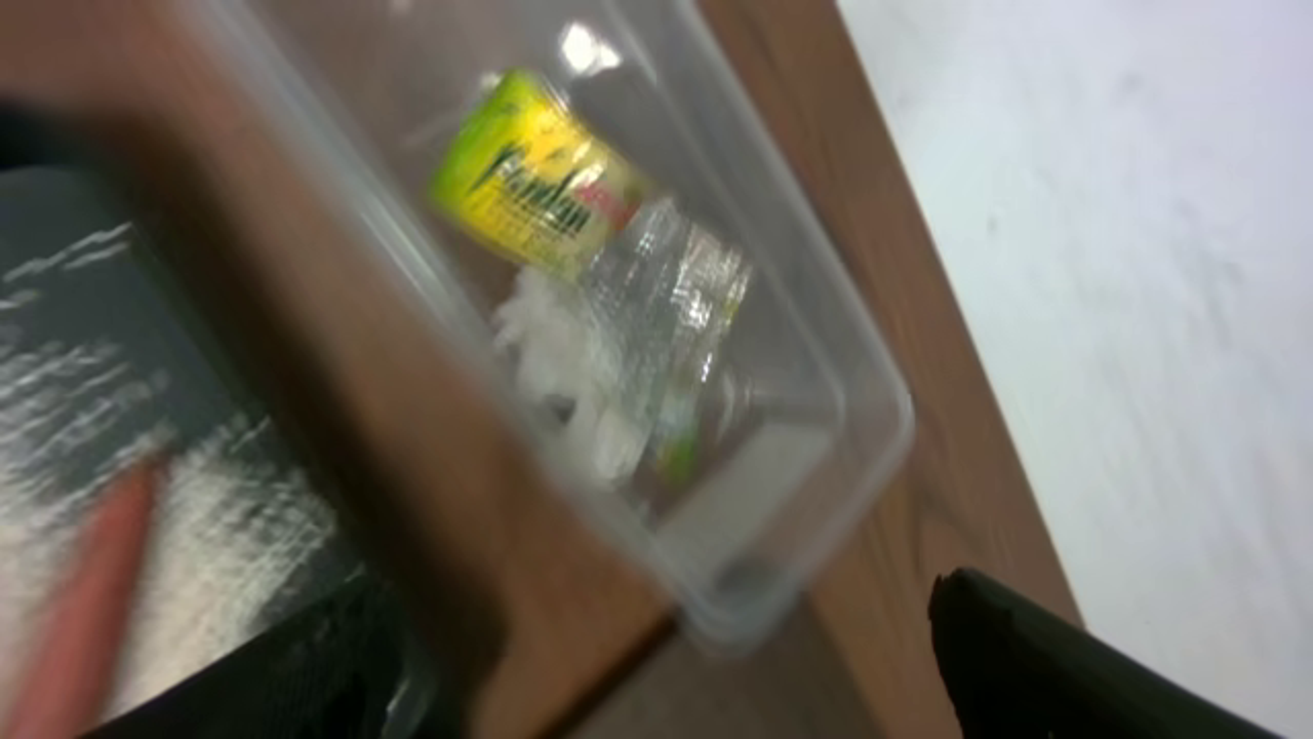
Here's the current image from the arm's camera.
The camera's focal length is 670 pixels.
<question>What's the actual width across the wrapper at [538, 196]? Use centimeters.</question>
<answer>6.7</answer>
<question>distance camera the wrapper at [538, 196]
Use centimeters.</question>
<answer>24.8</answer>
